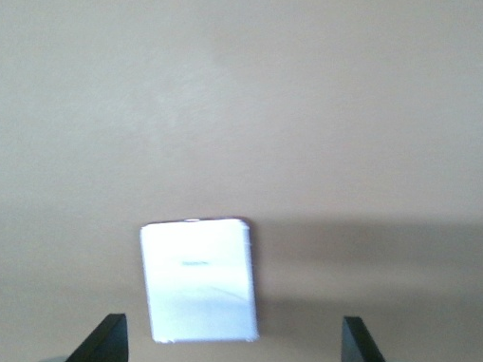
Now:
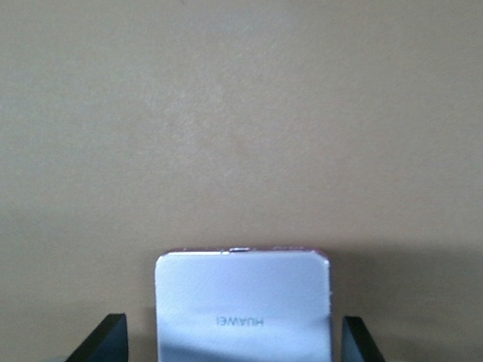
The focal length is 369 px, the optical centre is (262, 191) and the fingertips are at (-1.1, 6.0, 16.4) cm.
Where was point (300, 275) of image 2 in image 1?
[229, 233]
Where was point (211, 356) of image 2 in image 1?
[179, 288]
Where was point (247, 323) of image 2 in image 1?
[200, 265]
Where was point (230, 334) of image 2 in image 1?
[190, 272]
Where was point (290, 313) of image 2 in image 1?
[225, 257]
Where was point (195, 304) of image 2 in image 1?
[168, 255]
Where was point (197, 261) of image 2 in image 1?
[166, 229]
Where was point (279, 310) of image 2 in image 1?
[218, 255]
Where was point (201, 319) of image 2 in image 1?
[172, 264]
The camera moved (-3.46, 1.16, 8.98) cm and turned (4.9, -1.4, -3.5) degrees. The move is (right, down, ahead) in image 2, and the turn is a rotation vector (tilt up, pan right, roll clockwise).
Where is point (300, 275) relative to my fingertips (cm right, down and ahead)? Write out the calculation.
In image 1: (229, 233)
Lens distortion: small
With the camera's turn undone = (229, 233) rotated by (-4.9, 1.4, 3.5) degrees = (234, 263)
Parallax in x = 234 - 300 = -66 px
Pixels from centre = 234 - 262 = -28 px
Depth = (focal length * move right - pixels from centre * move ahead) / parallax = (369 * (-3.46) - (-28) * 8.98) / (-66) = (-1276.74 - (-251.44)) / (-66) = -1025.3 / (-66) = 15.5 cm
Right of the camera = (x - centre x) * depth / focal length = (300 - 262) * 15.5 / 369 = 1.6 cm
Down from the camera = (y - centre y) * depth / focal length = (275 - 191) * 15.5 / 369 = 3.5 cm
Offset = (right, down, depth) - fingertips = (1.6, 3.5, 15.5) - (-1.1, 6.0, 16.4) = (2.7, -2.5, -0.9) cm
Between the fingers? no
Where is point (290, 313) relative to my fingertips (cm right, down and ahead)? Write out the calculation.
In image 1: (225, 257)
Lens distortion: small
With the camera's turn undone = (225, 257) rotated by (-4.9, 1.4, 3.5) degrees = (228, 288)
Parallax in x = 228 - 290 = -62 px
Pixels from centre = 228 - 262 = -34 px
Depth = (focal length * move right - pixels from centre * move ahead) / parallax = (369 * (-3.46) - (-34) * 8.98) / (-62) = (-1276.74 - (-305.32)) / (-62) = -971.42 / (-62) = 15.7 cm
Right of the camera = (x - centre x) * depth / focal length = (290 - 262) * 15.7 / 369 = 1.2 cm
Down from the camera = (y - centre y) * depth / focal length = (313 - 191) * 15.7 / 369 = 5.2 cm
Offset = (right, down, depth) - fingertips = (1.2, 5.2, 15.7) - (-1.1, 6.0, 16.4) = (2.3, -0.8, -0.7) cm
Between the fingers? maybe
